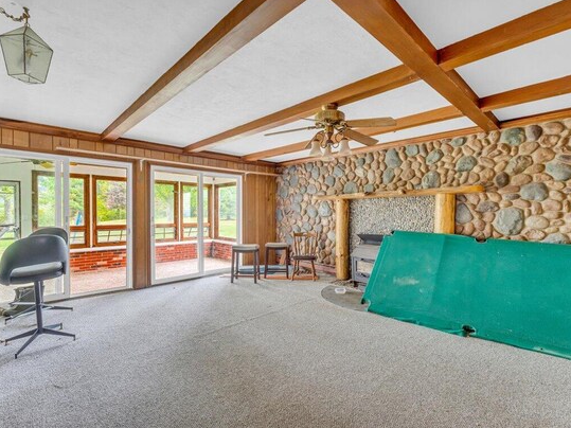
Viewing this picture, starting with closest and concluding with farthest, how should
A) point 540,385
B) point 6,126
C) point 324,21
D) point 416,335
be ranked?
1. point 324,21
2. point 540,385
3. point 416,335
4. point 6,126

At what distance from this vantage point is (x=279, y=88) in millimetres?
2531

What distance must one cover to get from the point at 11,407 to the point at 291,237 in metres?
4.80

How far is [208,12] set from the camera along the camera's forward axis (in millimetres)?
1592

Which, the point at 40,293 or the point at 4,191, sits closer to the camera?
the point at 40,293

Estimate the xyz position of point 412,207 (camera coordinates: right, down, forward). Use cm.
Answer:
(198, -10, 430)

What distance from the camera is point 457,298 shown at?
3174mm

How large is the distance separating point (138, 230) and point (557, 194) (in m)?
5.65

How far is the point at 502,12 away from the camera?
1.49 m

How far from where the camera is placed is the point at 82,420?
1783 millimetres

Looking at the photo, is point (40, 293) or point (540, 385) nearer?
point (540, 385)

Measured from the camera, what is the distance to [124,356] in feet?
8.30

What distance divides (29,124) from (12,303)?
217 cm

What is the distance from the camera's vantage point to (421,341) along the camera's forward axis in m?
2.72

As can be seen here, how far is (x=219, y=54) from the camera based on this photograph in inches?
72.0

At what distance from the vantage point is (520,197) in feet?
10.7

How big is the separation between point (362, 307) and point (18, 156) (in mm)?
4815

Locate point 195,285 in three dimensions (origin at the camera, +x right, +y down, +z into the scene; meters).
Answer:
(-1.49, 1.20, 4.88)

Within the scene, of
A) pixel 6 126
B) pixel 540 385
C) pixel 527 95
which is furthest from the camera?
pixel 6 126

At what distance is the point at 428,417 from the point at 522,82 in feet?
8.88

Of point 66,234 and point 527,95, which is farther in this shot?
point 66,234

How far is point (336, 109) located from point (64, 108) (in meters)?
2.92

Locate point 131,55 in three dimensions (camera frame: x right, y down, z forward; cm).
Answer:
(-107, -111, 208)
